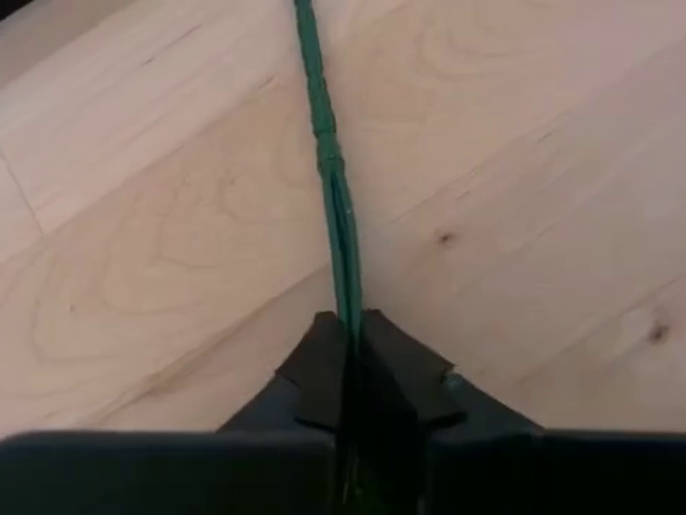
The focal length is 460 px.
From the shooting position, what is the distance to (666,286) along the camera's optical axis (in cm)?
11.1

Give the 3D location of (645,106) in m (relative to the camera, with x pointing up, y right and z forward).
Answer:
(0.037, 0.074, 0.119)

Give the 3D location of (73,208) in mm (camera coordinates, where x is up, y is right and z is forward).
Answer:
(13, -73, 120)

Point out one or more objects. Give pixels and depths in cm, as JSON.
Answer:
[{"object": "bench", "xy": [132, 215], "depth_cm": 11.9}, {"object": "green flower stem", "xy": [332, 186], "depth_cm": 11.7}]

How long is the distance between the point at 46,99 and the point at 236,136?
58 mm

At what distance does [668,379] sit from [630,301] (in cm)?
1.8

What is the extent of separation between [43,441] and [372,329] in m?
0.069

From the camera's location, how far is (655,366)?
4.26 inches

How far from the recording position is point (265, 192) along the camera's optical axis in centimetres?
11.9

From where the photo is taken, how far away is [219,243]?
0.117 m

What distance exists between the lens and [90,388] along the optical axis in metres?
0.112

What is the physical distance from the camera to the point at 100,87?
0.126m

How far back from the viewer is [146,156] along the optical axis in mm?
122

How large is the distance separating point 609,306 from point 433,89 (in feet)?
0.222

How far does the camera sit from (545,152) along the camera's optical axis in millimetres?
118
